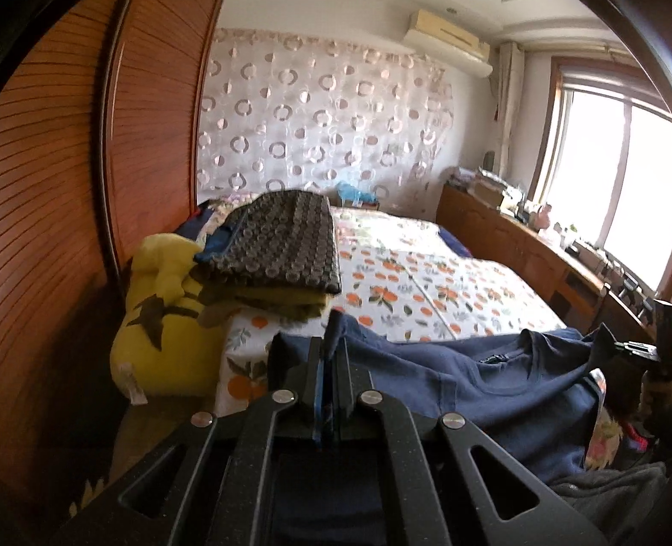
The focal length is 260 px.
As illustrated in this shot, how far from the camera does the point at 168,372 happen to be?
30.3 cm

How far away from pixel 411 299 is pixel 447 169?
2.246 m

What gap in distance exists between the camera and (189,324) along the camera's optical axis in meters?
0.356

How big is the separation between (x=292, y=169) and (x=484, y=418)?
2095mm

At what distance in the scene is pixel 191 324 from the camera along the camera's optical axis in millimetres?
357

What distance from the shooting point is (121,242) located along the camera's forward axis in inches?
21.45

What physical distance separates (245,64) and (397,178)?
62.42 inches

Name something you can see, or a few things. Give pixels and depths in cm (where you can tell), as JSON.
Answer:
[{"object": "bed", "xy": [442, 284], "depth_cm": 45.8}, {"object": "yellow plush cushion", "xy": [160, 327], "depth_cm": 33.3}, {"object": "navy blue cotton T-shirt", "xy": [497, 378]}]

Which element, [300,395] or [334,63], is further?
[334,63]

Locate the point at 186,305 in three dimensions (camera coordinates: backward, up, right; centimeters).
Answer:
(-38.5, -5.2, -24.7)

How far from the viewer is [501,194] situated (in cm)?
163.5

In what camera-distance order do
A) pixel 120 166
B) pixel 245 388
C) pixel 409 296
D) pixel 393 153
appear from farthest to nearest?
pixel 393 153 → pixel 120 166 → pixel 409 296 → pixel 245 388

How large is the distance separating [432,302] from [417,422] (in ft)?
1.177

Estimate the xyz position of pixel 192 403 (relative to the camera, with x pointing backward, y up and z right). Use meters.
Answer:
(-0.331, -0.202, -0.223)

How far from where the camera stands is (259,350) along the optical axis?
25.5 centimetres

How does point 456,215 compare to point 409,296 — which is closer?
point 409,296

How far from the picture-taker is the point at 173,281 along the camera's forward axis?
1.281 feet

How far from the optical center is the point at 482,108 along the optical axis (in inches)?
73.73
